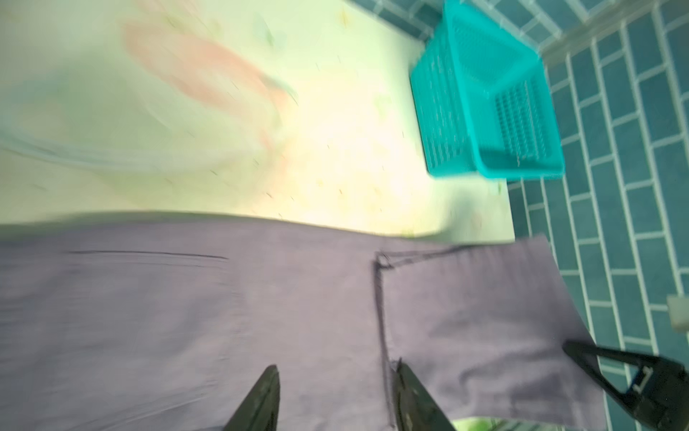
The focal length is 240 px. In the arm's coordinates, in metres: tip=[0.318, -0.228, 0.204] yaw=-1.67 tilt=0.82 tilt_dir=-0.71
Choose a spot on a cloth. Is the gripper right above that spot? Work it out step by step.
Cloth: pixel (187, 317)
Spot straight below the gripper: (239, 310)
Error right in the image ≈ -0.047 m
Error up in the image ≈ -0.003 m
Image right, in the arm's axes = (cos(yaw), sin(yaw)) = (cos(-1.67), sin(-1.67)) = (-0.099, -0.995)
Image up, in the arm's axes = (-sin(yaw), cos(yaw)) = (0.995, -0.099)
Move = error right * image right + error up * image up = -0.047 * (-0.099, -0.995) + (-0.003) * (0.995, -0.099) = (0.002, 0.047) m
Target = tip + move = (0.318, -0.228) + (0.002, 0.047) = (0.320, -0.181) m
Distance to move = sqrt(0.002^2 + 0.047^2) = 0.047 m
Lined up (within 0.02 m)? 0.047 >= 0.02, so no
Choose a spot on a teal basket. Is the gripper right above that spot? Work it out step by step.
Teal basket: pixel (451, 111)
Spot straight below the gripper: (239, 310)
Error right in the image ≈ 0.276 m
Error up in the image ≈ 0.263 m
Image right, in the arm's axes = (cos(yaw), sin(yaw)) = (cos(-1.67), sin(-1.67)) = (-0.099, -0.995)
Image up, in the arm's axes = (-sin(yaw), cos(yaw)) = (0.995, -0.099)
Move = error right * image right + error up * image up = 0.276 * (-0.099, -0.995) + 0.263 * (0.995, -0.099) = (0.234, -0.301) m
Target = tip + move = (0.318, -0.228) + (0.234, -0.301) = (0.552, -0.529) m
Distance to move = sqrt(0.234^2 + (-0.301)^2) = 0.381 m
Lined up (within 0.02 m)? 0.381 >= 0.02, so no
